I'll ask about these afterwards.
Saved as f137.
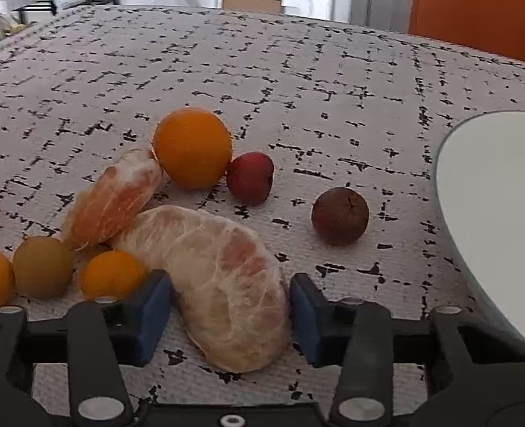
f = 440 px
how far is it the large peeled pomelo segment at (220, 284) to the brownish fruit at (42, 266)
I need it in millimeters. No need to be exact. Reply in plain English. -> The direct distance between the large peeled pomelo segment at (220, 284) and the brownish fruit at (42, 266) works out to 74 millimetres.
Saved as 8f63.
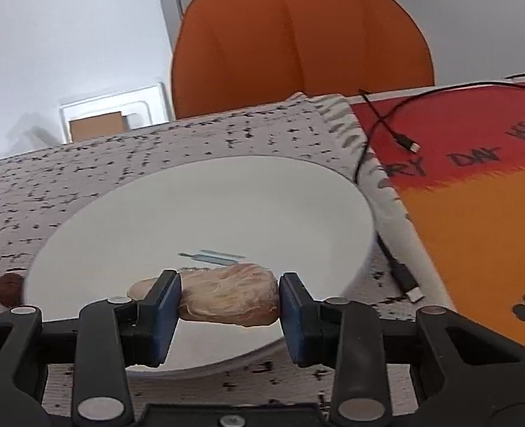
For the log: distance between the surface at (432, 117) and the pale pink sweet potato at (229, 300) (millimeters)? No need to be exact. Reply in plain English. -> The Euclidean distance from the surface at (432, 117) to the pale pink sweet potato at (229, 300) measures 406 millimetres.
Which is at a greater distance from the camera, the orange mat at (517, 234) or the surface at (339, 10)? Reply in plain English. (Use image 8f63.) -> From the camera's viewpoint, the farther of the orange mat at (517, 234) and the surface at (339, 10) is the surface at (339, 10).
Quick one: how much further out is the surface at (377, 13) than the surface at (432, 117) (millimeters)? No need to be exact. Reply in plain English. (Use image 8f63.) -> Along the optical axis, the surface at (377, 13) is offset behind the surface at (432, 117) by 290 millimetres.
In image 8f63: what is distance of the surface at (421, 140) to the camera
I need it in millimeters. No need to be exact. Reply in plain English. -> Seen from the camera, the surface at (421, 140) lies at a depth of 414 millimetres.
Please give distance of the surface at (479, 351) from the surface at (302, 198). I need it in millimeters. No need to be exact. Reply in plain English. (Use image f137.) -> As the crow flies, the surface at (479, 351) to the surface at (302, 198) is 151 millimetres.
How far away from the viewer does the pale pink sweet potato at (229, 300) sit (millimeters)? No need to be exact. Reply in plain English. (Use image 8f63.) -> Relative to the camera, the pale pink sweet potato at (229, 300) sits at a depth of 128 millimetres.
